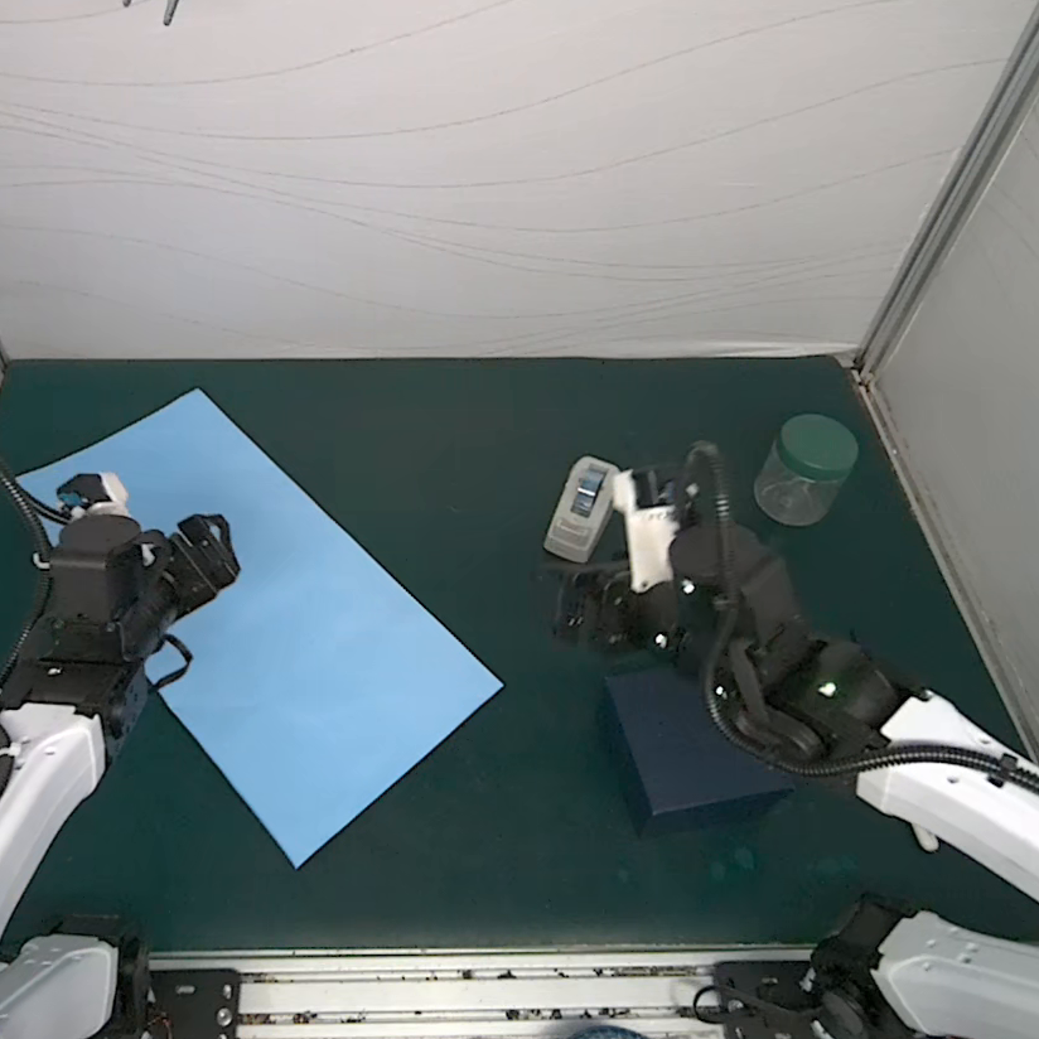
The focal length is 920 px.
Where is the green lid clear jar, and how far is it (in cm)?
(800, 479), 102.8 cm
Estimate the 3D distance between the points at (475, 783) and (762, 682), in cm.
38.2
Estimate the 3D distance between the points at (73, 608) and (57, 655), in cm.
4.0
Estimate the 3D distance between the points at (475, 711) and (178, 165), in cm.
68.3
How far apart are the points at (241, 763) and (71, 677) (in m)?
0.32
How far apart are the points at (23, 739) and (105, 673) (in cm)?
7.5
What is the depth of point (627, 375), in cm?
124.0
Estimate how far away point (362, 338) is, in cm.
124.1
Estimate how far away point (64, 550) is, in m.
0.64
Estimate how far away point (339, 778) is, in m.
0.88
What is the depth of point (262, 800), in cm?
87.6
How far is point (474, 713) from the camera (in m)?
0.93
